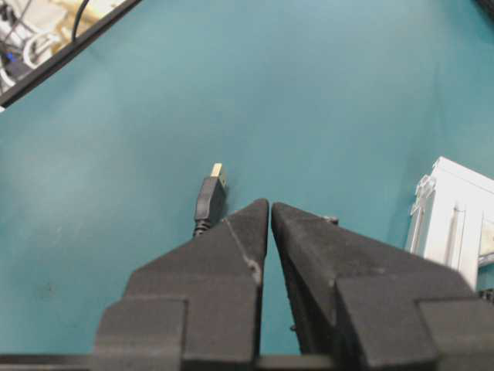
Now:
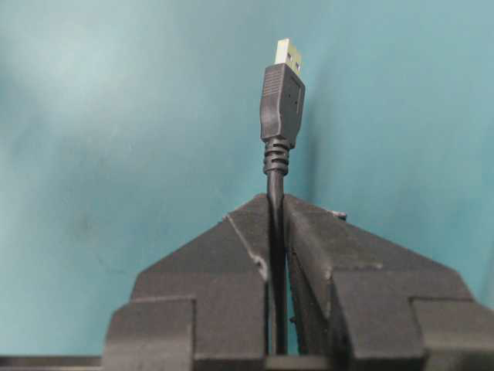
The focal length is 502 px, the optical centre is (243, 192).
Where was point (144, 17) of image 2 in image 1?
[128, 161]
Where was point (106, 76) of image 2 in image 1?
[96, 196]
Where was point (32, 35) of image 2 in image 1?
[46, 165]
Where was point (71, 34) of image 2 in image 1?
[74, 167]
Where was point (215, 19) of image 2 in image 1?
[178, 167]
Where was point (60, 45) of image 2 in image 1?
[65, 173]
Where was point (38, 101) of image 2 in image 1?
[43, 209]
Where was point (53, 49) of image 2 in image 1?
[60, 175]
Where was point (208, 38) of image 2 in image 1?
[172, 178]
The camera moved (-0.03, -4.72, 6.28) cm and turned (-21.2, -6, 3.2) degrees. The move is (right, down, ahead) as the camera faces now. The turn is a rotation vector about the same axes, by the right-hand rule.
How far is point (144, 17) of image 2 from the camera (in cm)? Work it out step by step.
In image 1: (128, 161)
Lens distortion: small
With the camera's turn undone = (128, 161) rotated by (21.2, 6, -3.2) degrees = (167, -31)
Parallax in y = -31 - 17 = -48 px
Pixels from centre = -31 - 192 = -223 px
Depth = (focal length · move down - pixels from centre · move ahead) / parallax = (502 · (-4.72) - (-223) · 6.28) / (-48) = (-2369.44 - (-1400.44)) / (-48) = -969 / (-48) = 20.2 cm
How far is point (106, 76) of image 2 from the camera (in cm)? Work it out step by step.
In image 1: (96, 196)
Lens distortion: small
With the camera's turn undone = (96, 196) rotated by (21.2, 6, -3.2) degrees = (140, 12)
Parallax in y = 12 - 76 = -64 px
Pixels from centre = 12 - 192 = -180 px
Depth = (focal length · move down - pixels from centre · move ahead) / parallax = (502 · (-4.72) - (-180) · 6.28) / (-64) = (-2369.44 - (-1130.4)) / (-64) = -1239.04 / (-64) = 19.4 cm
